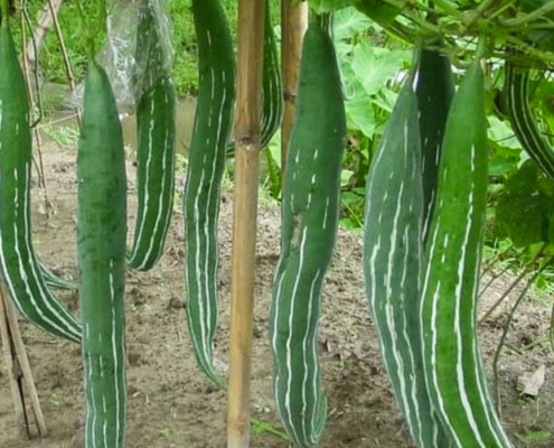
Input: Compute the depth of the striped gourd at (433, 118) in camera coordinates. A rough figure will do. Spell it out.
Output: Two hundred forty centimetres
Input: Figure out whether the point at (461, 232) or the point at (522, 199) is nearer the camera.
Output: The point at (461, 232)
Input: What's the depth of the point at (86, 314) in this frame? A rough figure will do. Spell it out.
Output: Two hundred forty-nine centimetres
